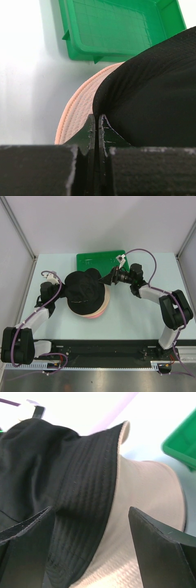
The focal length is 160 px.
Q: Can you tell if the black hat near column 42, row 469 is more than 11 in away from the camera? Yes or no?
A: no
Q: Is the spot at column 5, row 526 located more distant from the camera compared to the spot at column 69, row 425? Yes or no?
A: no
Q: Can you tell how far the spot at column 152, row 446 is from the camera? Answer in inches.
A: I'd say 17.1 in.
